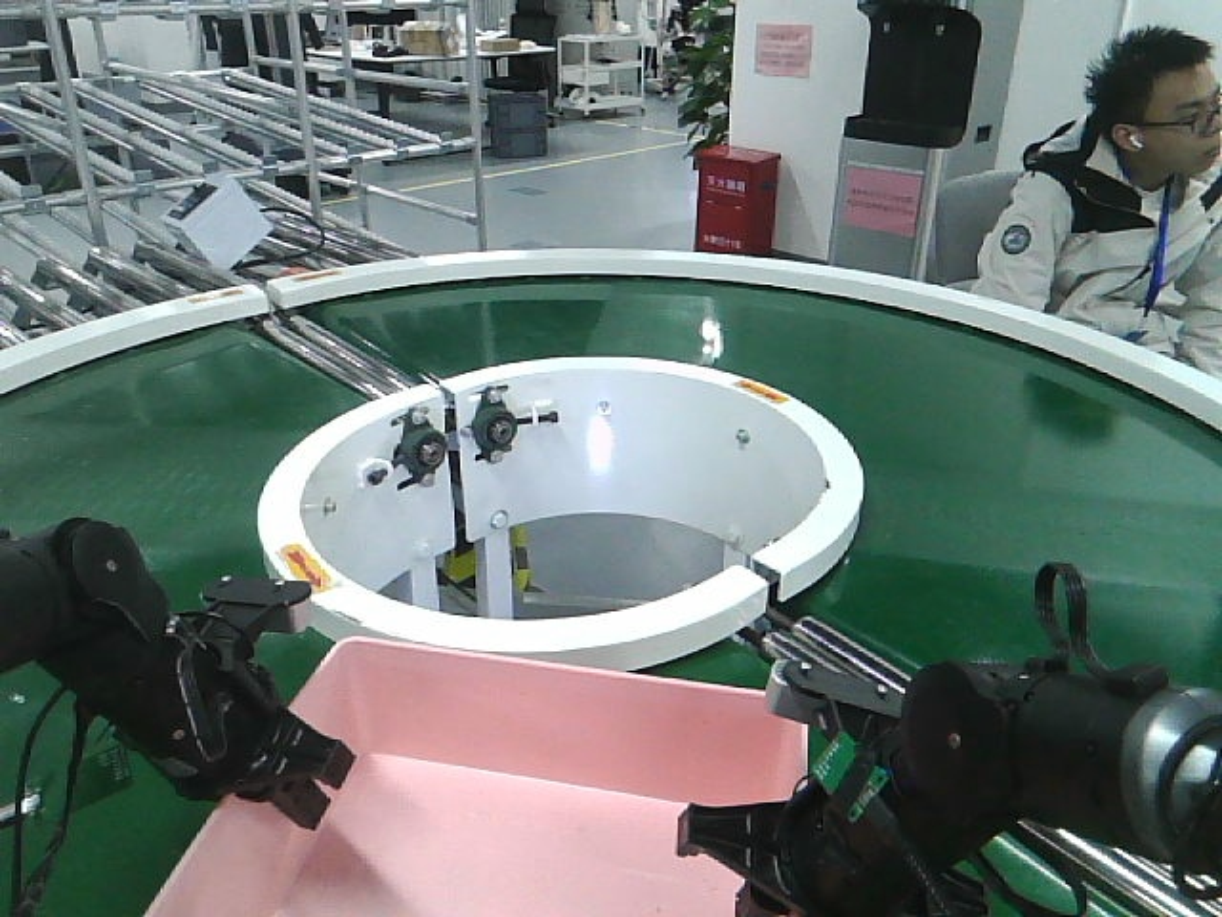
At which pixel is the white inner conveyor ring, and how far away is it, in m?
(556, 511), 1.350 m
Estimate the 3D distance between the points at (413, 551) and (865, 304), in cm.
88.1
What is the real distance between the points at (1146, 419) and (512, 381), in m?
0.850
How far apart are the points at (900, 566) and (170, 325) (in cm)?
115.4
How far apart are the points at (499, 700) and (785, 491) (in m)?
0.598
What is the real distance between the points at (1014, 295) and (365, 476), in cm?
142.6
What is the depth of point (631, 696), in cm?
62.7
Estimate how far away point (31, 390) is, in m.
1.268
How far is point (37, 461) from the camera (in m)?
1.094
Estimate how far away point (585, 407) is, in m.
1.282
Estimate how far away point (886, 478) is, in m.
1.073
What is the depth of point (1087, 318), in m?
1.946
